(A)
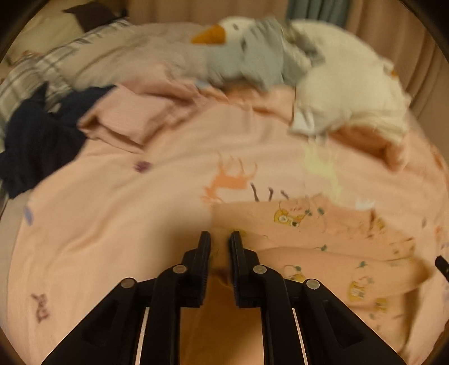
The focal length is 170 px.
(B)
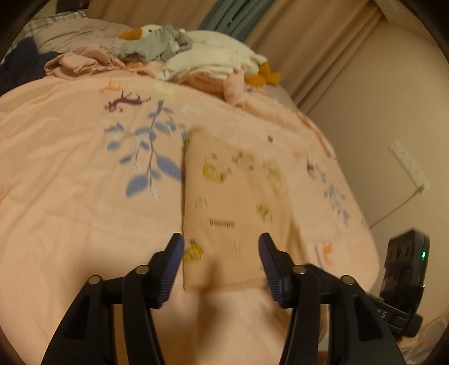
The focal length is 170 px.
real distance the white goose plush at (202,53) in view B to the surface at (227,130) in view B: 313 millimetres
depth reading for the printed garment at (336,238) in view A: 183 millimetres
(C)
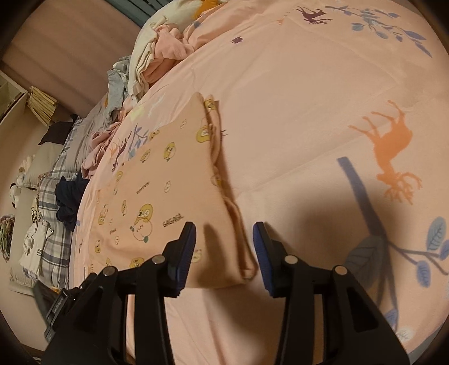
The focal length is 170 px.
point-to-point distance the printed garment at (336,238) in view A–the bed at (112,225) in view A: 286 millimetres
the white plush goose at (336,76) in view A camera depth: 241 millimetres
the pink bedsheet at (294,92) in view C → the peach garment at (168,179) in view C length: 165 millimetres
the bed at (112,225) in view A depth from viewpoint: 182 millimetres
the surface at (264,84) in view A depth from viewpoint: 279 millimetres
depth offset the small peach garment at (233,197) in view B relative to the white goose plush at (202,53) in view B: -202 millimetres
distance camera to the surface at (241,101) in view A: 327 millimetres
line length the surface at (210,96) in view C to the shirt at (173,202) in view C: 160 millimetres
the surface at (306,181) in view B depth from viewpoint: 469 millimetres
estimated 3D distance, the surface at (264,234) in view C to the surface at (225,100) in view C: 179 millimetres
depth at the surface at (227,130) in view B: 418 millimetres
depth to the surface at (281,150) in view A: 252 millimetres
